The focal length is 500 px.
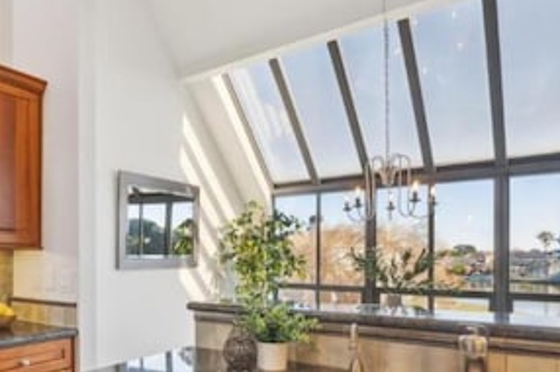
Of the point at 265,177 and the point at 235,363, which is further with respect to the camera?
the point at 265,177

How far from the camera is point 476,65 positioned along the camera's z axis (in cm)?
565

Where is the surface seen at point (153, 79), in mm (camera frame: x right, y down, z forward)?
(-947, -771, 3683)

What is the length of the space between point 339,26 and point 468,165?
280cm

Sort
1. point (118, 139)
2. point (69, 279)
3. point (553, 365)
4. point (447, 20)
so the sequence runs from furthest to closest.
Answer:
point (447, 20) > point (118, 139) > point (69, 279) > point (553, 365)

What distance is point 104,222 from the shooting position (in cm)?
279

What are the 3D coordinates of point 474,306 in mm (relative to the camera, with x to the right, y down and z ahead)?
(1998, 1349, 5970)

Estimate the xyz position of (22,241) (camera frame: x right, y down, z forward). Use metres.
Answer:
(-1.47, 0.31, 2.60)

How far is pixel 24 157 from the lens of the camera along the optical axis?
8.82 ft

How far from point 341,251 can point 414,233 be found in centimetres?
82

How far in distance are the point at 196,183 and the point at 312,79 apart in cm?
222

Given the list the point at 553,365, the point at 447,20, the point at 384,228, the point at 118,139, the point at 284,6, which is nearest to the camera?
the point at 553,365

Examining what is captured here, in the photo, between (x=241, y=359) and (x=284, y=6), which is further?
(x=284, y=6)

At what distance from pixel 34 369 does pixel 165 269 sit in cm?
132

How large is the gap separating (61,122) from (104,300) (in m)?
1.08

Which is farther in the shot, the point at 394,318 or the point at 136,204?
the point at 136,204

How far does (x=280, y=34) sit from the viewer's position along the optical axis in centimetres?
423

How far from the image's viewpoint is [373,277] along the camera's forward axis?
6.00m

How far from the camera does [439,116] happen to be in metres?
6.04

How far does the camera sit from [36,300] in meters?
2.67

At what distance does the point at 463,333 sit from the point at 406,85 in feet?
14.6

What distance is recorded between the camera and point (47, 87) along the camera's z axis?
2.84 meters

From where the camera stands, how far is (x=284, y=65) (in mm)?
5882
